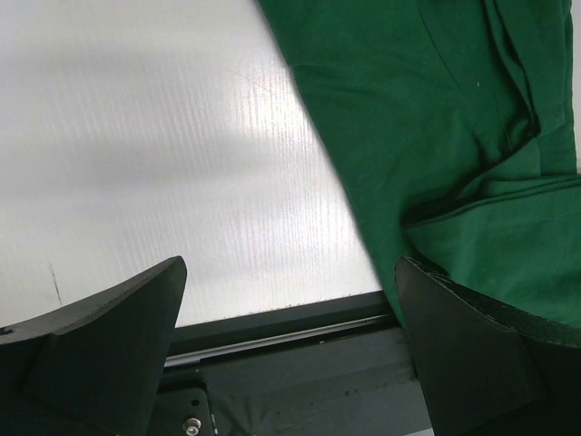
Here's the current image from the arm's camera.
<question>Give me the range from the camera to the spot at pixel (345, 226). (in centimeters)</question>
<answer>~27.0 cm.</answer>
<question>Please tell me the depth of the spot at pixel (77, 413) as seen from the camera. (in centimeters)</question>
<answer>~7.6 cm.</answer>
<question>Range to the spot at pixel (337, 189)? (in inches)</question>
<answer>~10.2 in.</answer>
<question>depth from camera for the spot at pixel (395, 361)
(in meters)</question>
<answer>~0.319 m.</answer>
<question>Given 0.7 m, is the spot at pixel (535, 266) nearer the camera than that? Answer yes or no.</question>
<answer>Yes.</answer>
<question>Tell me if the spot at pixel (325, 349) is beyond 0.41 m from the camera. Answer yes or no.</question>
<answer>No.</answer>
